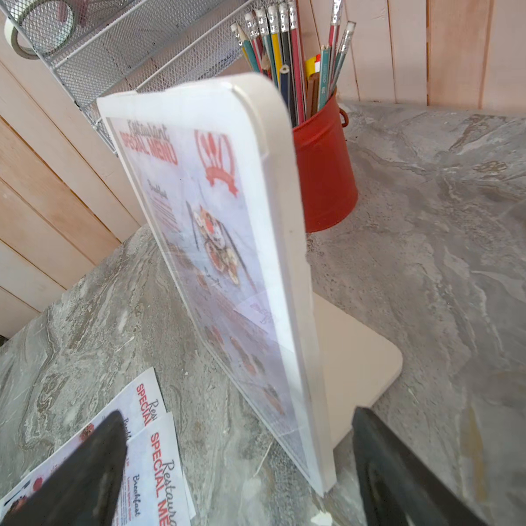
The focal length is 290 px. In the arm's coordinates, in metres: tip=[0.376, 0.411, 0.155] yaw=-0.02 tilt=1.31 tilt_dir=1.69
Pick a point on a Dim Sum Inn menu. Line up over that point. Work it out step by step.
Dim Sum Inn menu: pixel (155, 501)
Going straight down, the gripper lands at: (343, 507)
Offset right in the image ~ -0.147 m
Offset up in the image ~ 0.012 m
Image right, in the arm's axes = (cos(yaw), sin(yaw)) = (cos(-0.02), sin(-0.02)) = (1.000, -0.020)
Image up, in the arm's axes = (-sin(yaw), cos(yaw)) = (0.020, 1.000)
Move = offset right * image right + offset up * image up = -0.147 * (1.000, -0.020) + 0.012 * (0.020, 1.000) = (-0.147, 0.015) m
Target = tip + move = (0.376, 0.411) + (-0.147, 0.015) = (0.229, 0.426) m
Length of the move = sqrt((-0.147)**2 + 0.015**2) = 0.148 m
Lined up before the move (within 0.02 m)? 0.148 >= 0.02, so no
